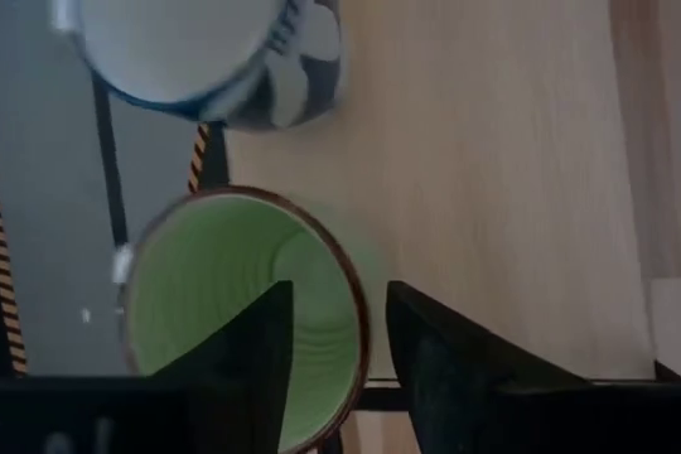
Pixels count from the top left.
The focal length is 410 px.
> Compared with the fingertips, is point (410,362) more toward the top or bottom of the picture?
Point (410,362) is nearer the bottom of the picture than the fingertips.
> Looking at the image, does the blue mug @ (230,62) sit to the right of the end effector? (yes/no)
No
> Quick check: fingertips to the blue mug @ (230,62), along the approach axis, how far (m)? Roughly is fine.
It's 0.03 m.
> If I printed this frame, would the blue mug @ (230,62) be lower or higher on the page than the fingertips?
The blue mug @ (230,62) is higher in the frame.
